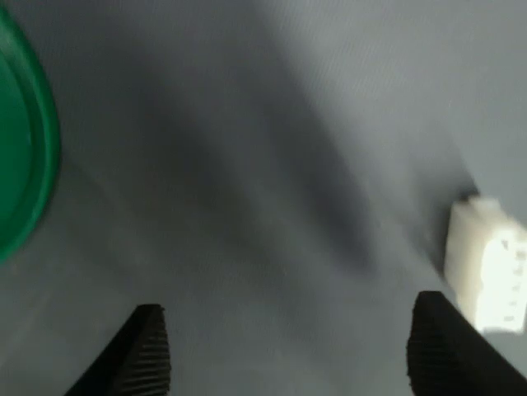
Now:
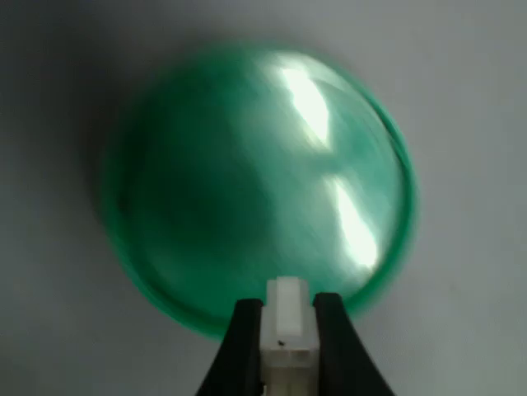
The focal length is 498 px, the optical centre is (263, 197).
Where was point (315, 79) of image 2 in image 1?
out of view
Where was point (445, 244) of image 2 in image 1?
[115, 146]
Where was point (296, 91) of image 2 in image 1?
out of view
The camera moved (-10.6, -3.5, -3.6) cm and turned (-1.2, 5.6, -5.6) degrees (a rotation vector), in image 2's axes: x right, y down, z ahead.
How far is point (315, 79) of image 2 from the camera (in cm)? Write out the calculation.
Match in image 1: out of view, so can't triangulate
Estimated depth ~ 13.2 cm
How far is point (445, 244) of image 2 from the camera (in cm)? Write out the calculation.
Match in image 1: (115, 146)
Lens distortion: small
Without the rotation = (115, 146) rotated by (1.2, -5.6, 5.6) degrees = (66, 116)
Parallax in x = 66 - 445 = -379 px
Pixels from centre = 66 - 263 = -197 px
Depth = (focal length * move right - pixels from centre * move ahead) / parallax = (498 * (-10.6) - (-197) * (-3.6)) / (-379) = (-5278.8 - 709.2) / (-379) = -5988 / (-379) = 15.8 cm
